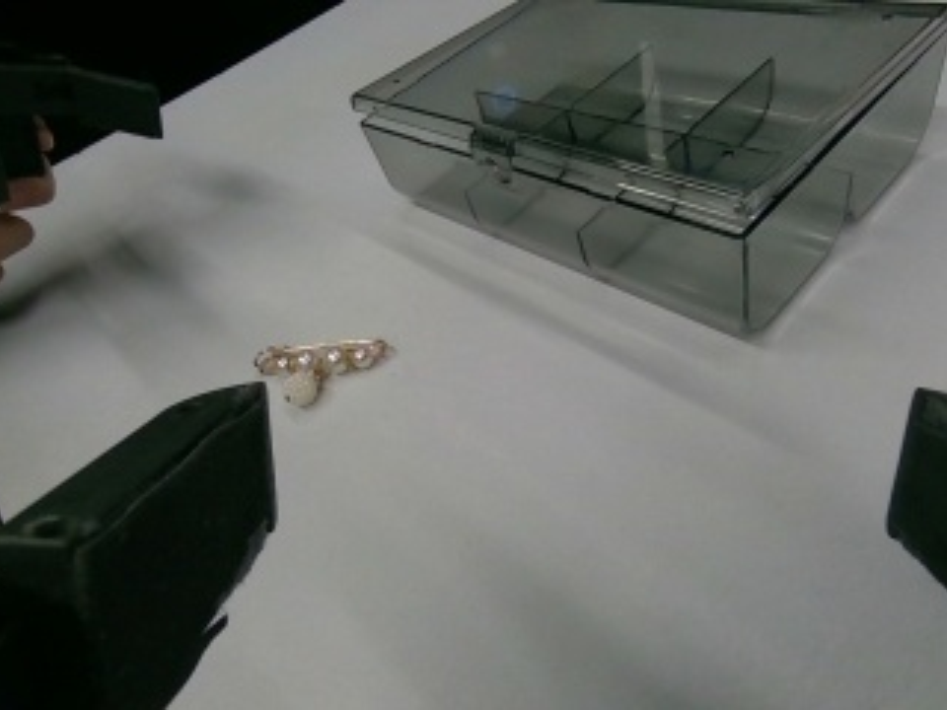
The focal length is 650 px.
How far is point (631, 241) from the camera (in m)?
0.200
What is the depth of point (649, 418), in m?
0.187
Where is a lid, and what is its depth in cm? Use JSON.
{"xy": [670, 105], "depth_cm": 27.1}
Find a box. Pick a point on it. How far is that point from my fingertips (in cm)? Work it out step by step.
Where the fingertips would meet: at (564, 392), depth ≈ 11.2 cm
Box: at (587, 96), depth ≈ 28.5 cm
Forward = object depth - fingertip depth = 28.5 - 11.2 = 17.3 cm
Right of the fingertips ≈ 2.4 cm
Down from the fingertips ≈ -12.1 cm
Distance = sqrt(forward^2 + right^2 + down^2) = sqrt(17.3^2 + 2.4^2 + (-12.1)^2) = 21.2 cm
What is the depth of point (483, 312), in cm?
23.8
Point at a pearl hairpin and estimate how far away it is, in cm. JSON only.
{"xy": [309, 362], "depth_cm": 24.1}
